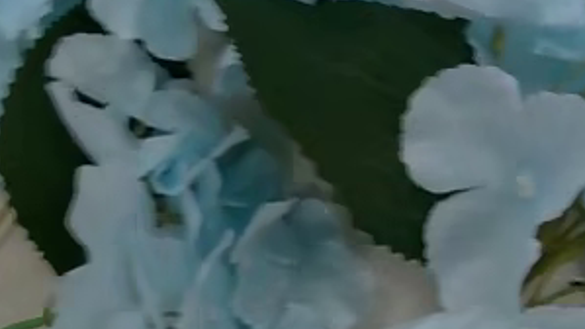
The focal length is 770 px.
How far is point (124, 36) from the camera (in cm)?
23.0
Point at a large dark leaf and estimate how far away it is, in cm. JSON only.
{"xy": [345, 85], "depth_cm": 19.7}
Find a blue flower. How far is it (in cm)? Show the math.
Pixel: (505, 163)
Edge pixels: (404, 126), (543, 221)
Apparent span = sqrt((543 - 404)^2 + (221 - 126)^2) = 168 px
Actual span ≈ 3.9 cm
Depth = focal length * actual span / apparent span = 770 * 3.9 / 168 = 17.9 cm
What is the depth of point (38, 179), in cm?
26.6
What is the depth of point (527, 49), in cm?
20.6
